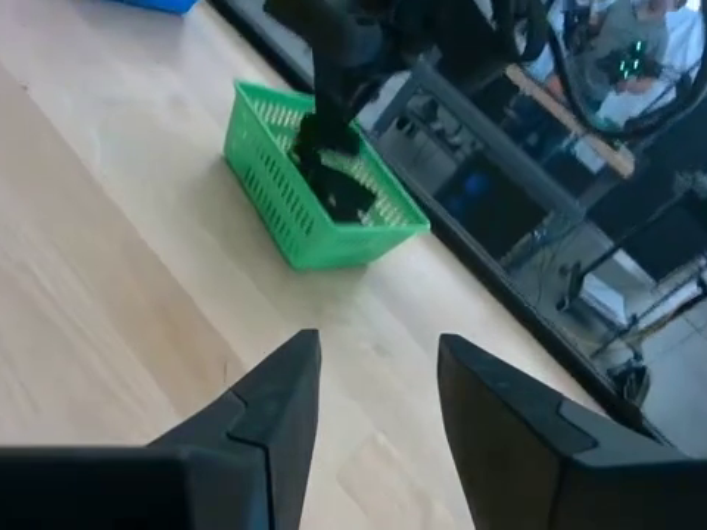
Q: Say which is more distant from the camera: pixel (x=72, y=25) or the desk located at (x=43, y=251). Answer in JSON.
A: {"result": "pixel (x=72, y=25)"}
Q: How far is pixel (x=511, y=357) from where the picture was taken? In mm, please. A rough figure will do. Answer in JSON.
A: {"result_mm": 437}
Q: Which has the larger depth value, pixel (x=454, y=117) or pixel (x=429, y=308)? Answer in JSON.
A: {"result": "pixel (x=454, y=117)"}
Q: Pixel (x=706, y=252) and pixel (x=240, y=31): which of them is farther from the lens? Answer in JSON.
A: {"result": "pixel (x=706, y=252)"}
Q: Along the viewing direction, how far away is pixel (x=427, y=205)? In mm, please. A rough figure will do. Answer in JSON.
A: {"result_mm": 508}
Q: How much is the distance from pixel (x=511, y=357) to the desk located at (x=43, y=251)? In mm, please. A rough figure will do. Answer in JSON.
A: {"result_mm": 374}
